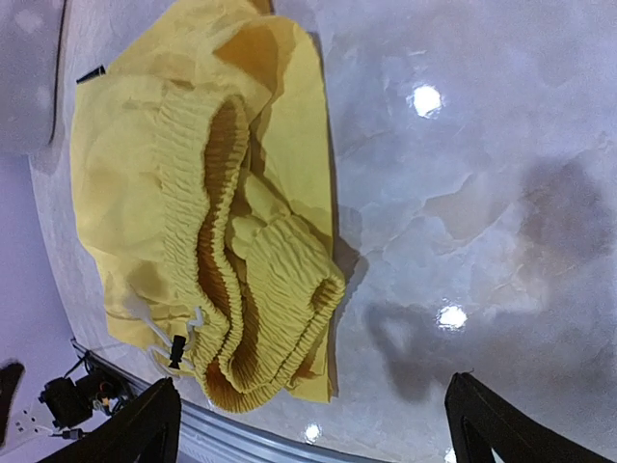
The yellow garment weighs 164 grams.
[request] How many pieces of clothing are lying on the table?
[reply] One
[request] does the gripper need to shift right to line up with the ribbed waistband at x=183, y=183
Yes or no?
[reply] No
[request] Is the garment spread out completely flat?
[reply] No, it is folded and bunched up.
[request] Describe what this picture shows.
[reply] A crumpled yellow garment with a gathered waistband and a pale drawstring lies on a shiny, marble-patterned surface, with dark gripper fingers at the bottom edge.
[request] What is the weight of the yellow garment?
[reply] 164 grams
